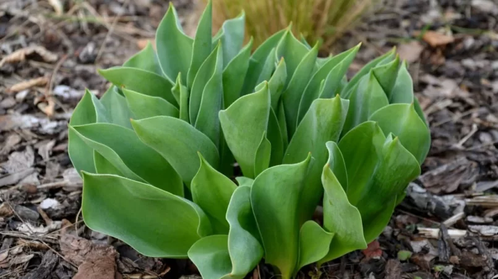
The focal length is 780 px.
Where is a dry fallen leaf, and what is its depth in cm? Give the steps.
Pixel: (28, 84)
Edges: (7, 90), (47, 79)
Size in pixels = sqrt((47 - 7)^2 + (90 - 79)^2) = 41 px
Actual size ≈ 4.6 cm
Distance = focal length * actual size / size in pixels = 780 * 4.6 / 41 = 87.5 cm
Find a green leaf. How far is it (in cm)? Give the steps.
Pixel: (142, 215)
Edges: (83, 193), (208, 234)
Size in pixels = sqrt((208 - 83)^2 + (234 - 193)^2) = 132 px
Actual size ≈ 9.6 cm
Distance = focal length * actual size / size in pixels = 780 * 9.6 / 132 = 56.7 cm
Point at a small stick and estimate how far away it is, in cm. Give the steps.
Pixel: (436, 233)
Edges: (418, 231), (466, 234)
Size in pixels = sqrt((466 - 418)^2 + (234 - 231)^2) = 48 px
Actual size ≈ 4.1 cm
Distance = focal length * actual size / size in pixels = 780 * 4.1 / 48 = 66.6 cm
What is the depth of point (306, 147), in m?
0.586
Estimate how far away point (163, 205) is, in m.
0.568
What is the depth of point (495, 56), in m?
0.953
